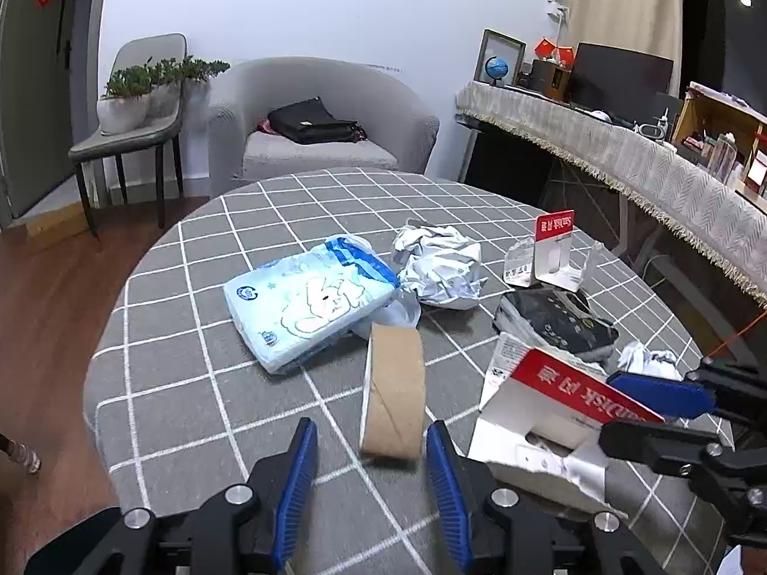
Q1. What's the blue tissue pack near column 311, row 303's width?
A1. 78 mm

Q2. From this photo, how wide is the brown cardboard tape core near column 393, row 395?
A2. 22 mm

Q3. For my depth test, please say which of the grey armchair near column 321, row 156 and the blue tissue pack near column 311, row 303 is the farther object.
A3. the grey armchair

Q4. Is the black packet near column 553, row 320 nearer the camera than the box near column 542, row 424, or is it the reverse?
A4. the box

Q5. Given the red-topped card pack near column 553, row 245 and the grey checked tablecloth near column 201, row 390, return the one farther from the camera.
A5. the red-topped card pack

